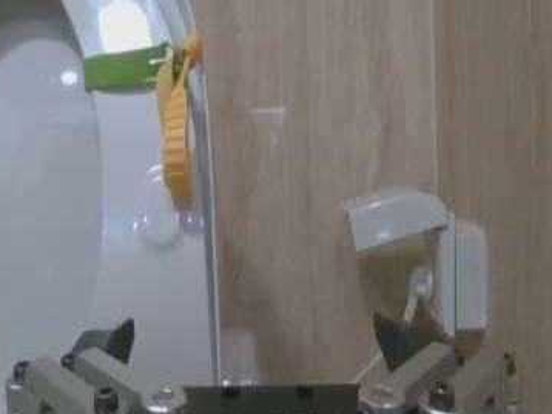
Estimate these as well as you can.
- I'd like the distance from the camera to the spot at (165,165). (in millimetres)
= 335
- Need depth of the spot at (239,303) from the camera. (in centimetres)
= 66.9
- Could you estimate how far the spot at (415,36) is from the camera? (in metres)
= 0.675
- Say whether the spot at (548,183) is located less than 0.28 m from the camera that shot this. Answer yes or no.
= No
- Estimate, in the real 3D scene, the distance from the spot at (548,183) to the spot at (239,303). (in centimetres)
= 37.6
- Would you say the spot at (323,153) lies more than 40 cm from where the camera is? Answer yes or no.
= Yes
